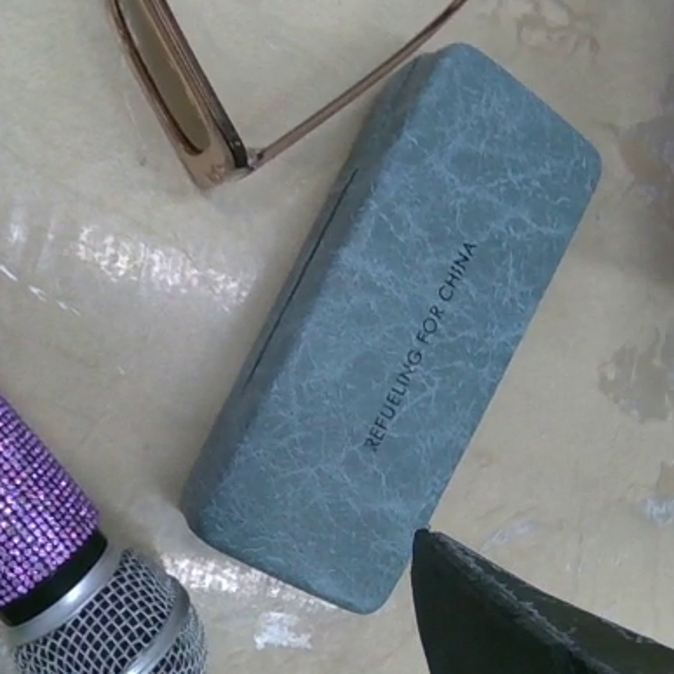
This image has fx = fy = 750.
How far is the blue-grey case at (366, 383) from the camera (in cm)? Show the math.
Physical size: about 15.8 cm
Opposite edges: (271, 574), (516, 83)
Size in pixels = sqrt((516 - 271)^2 + (574 - 83)^2) = 549 px
Distance = focal length * physical size / size in pixels = 750 * 15.8 / 549 = 21.6 cm
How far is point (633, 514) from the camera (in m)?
0.289
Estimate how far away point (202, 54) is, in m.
0.222
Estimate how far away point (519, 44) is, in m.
0.252
